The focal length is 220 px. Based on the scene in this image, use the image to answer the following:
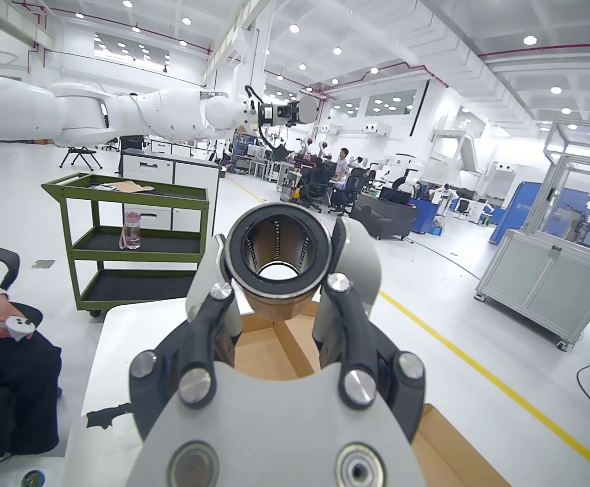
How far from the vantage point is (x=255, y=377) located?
0.492 m

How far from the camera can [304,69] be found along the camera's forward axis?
5640 mm

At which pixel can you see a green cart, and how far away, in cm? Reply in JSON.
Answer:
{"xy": [138, 239], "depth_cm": 123.9}

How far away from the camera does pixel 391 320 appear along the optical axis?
1.571m

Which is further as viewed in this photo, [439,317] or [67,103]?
[439,317]

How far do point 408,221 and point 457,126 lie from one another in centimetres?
319.6

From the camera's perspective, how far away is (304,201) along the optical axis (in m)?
4.255

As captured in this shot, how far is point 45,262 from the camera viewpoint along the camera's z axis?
5.015ft

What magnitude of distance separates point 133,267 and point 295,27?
500.2 cm

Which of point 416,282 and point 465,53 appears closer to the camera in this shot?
point 416,282

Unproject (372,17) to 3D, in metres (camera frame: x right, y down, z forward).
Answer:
(1.083, -2.756, 2.580)

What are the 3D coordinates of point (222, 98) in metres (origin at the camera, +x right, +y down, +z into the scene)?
(-0.151, -0.316, 0.503)

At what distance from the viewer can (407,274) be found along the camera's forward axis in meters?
2.291

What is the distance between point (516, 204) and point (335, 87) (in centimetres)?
515.4

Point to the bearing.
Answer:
[280, 276]

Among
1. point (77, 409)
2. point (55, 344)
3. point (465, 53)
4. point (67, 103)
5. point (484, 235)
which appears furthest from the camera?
point (484, 235)

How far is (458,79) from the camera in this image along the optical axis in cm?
325.3

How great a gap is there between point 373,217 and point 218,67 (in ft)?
17.173

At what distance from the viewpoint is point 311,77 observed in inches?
230.57
